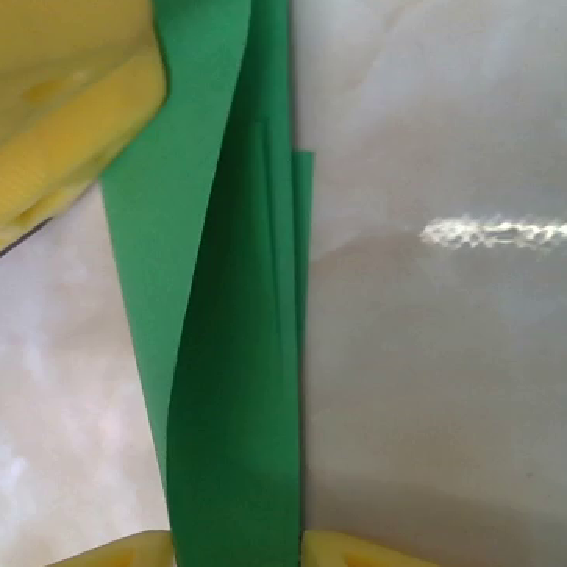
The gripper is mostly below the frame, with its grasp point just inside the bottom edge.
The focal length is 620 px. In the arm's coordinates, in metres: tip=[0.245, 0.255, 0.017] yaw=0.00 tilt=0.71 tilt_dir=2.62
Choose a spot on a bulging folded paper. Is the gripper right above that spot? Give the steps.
Bulging folded paper: pixel (228, 336)
Going straight down, the gripper lands at: (254, 549)
Error right in the image: about -0.004 m
Error up in the image: about 0.033 m
Image right, in the arm's axes = (cos(yaw), sin(yaw)) = (cos(0.00), sin(0.00)) = (1.000, 0.000)
Image up, in the arm's axes = (-sin(yaw), cos(yaw)) = (0.000, 1.000)
Move = error right * image right + error up * image up = -0.004 * (1.000, 0.000) + 0.033 * (0.000, 1.000) = (-0.004, 0.033) m
New position = tip + move = (0.245, 0.255) + (-0.004, 0.033) = (0.241, 0.288) m
Length of the move = sqrt((-0.004)^2 + 0.033^2) = 0.033 m
Lined up (within 0.02 m)? 0.033 >= 0.02, so no
